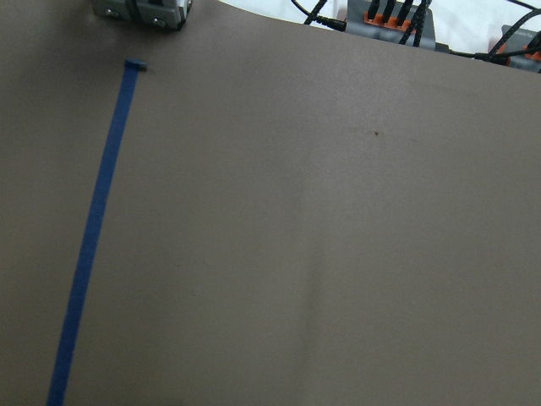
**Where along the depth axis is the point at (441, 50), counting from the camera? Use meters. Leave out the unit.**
0.375

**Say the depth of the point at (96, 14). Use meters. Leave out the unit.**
0.288

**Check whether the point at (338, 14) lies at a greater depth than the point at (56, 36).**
Yep

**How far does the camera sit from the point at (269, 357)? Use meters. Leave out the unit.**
0.260

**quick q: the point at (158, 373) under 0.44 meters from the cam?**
Yep

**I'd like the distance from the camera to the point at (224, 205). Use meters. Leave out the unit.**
0.275

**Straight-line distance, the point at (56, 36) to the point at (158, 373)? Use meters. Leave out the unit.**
0.246

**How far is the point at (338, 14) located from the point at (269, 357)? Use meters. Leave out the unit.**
0.305

